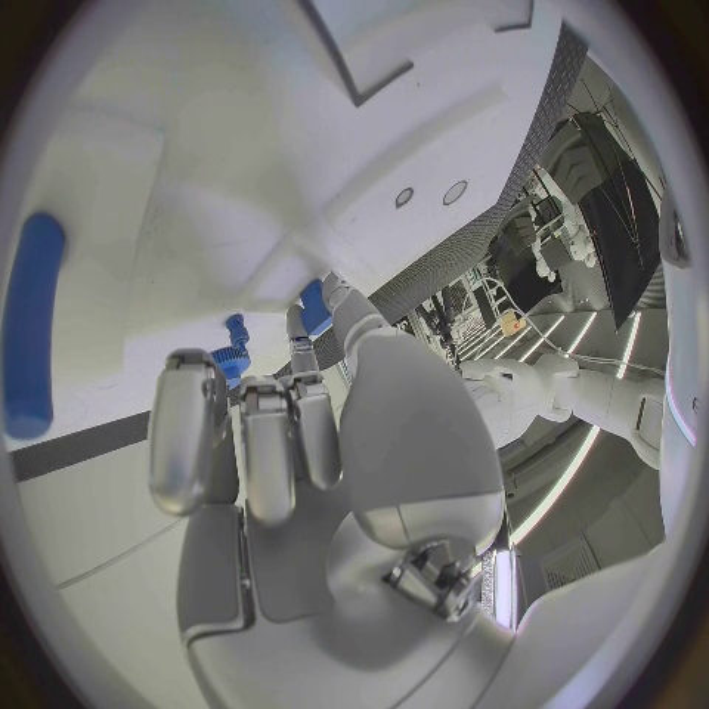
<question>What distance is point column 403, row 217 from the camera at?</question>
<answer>That's 12.5 centimeters.</answer>
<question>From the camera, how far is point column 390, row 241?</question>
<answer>The camera is 14.8 centimeters from point column 390, row 241.</answer>
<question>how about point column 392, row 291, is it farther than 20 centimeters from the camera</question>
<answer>yep</answer>
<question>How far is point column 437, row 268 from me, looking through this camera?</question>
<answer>Its depth is about 32.3 centimeters.</answer>
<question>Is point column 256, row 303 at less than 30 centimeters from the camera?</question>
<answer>yep</answer>
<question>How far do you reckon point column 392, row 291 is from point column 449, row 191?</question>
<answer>Looks like 18.9 centimeters.</answer>
